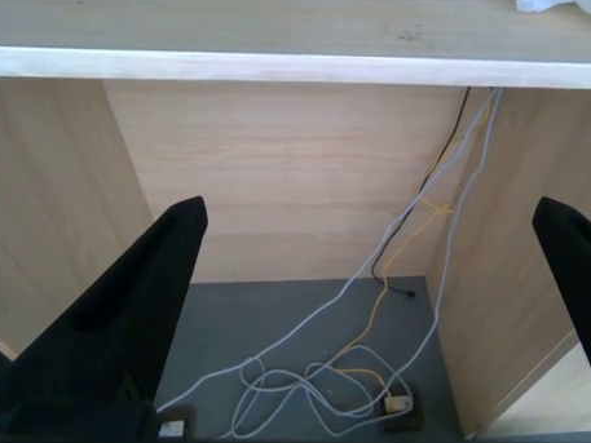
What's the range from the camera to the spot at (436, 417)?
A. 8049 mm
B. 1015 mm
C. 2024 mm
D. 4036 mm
B
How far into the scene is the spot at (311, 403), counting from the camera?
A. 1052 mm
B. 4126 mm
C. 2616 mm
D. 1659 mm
A
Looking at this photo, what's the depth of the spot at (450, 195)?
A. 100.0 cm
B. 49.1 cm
A
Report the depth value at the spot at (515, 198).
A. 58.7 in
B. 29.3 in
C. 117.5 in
B
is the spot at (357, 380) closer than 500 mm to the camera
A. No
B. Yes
A
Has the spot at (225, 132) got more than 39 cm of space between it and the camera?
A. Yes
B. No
A
